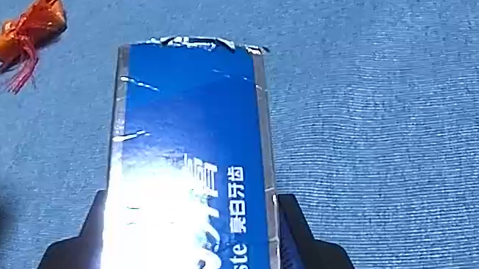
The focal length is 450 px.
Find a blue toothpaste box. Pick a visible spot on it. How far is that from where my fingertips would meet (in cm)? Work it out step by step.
Where the fingertips would meet: at (192, 207), depth: about 12.9 cm
Blue toothpaste box: at (194, 191), depth: about 10.0 cm
Ahead = object depth - fingertip depth = 10.0 - 12.9 = -2.9 cm
Right of the fingertips: about 0.0 cm
Down from the fingertips: about -1.2 cm
Distance = sqrt(ahead^2 + right^2 + down^2) = sqrt((-2.9)^2 + 0.0^2 + (-1.2)^2) = 3.1 cm
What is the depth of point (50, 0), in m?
0.335
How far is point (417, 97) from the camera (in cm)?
17.1
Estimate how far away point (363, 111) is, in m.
0.179
